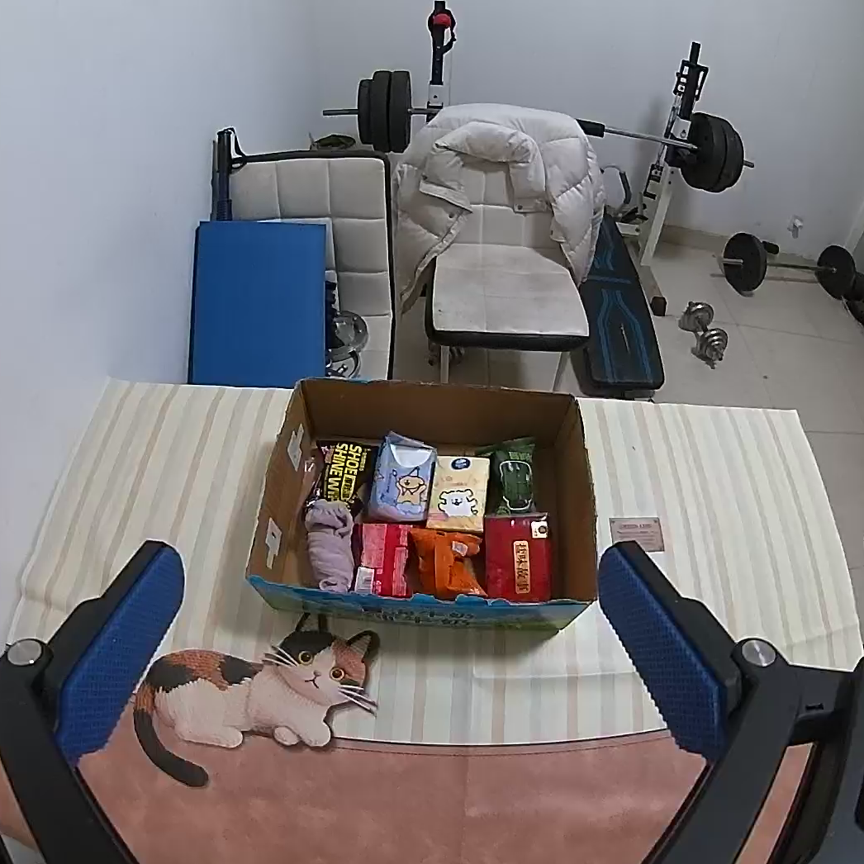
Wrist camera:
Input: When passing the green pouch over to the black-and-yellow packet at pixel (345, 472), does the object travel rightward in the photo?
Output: no
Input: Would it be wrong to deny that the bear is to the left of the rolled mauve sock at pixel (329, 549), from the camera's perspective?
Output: no
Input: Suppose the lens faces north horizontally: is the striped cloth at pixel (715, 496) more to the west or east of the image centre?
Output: east
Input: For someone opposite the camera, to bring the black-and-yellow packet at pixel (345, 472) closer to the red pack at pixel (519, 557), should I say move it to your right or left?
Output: left
